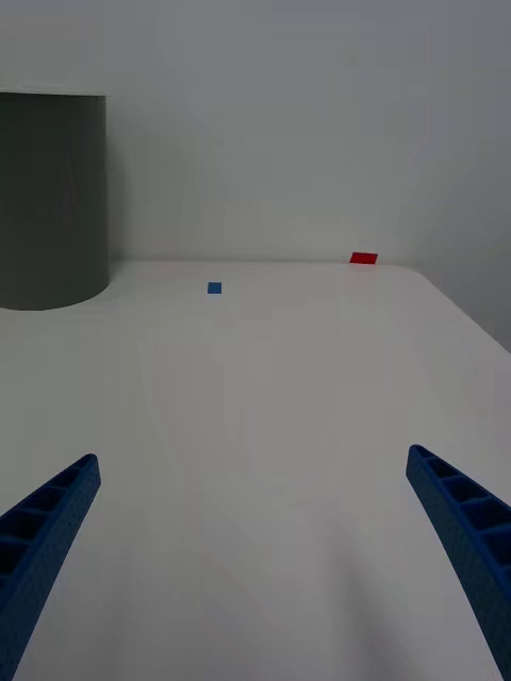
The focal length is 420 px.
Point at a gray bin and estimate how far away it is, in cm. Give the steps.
Location: (48, 201)
Edges: (55, 95), (55, 308)
Apparent size = 308 - 95 = 213 px
True size ≈ 22.7 cm
Distance = focal length · true size / apparent size = 420 · 22.7 / 213 = 44.8 cm
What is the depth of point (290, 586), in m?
0.233
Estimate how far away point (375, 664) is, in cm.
20.3
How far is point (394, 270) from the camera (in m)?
0.683
